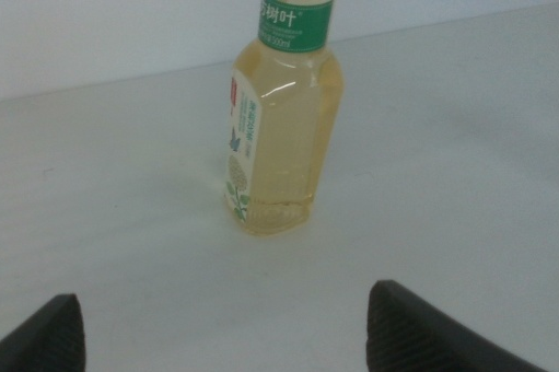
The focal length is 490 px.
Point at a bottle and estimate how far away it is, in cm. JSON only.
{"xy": [286, 78], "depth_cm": 29.1}
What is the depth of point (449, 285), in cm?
35.7
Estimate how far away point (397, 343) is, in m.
0.103
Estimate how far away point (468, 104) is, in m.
0.537
